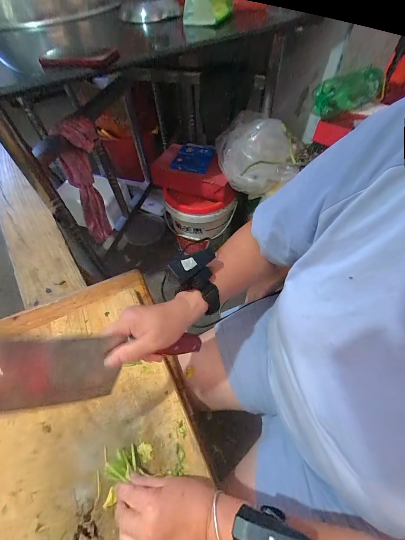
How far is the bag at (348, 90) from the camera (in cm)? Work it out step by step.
Opposite edges: (313, 104), (384, 79)
Physical size ≈ 22.6 cm
Size in the image = √((384 - 313)² + (104 - 79)²) = 75 px
Focal length ≈ 250 px
Depth = focal length · physical size / size in the image = 250 · 22.6 / 75 = 75.3 cm
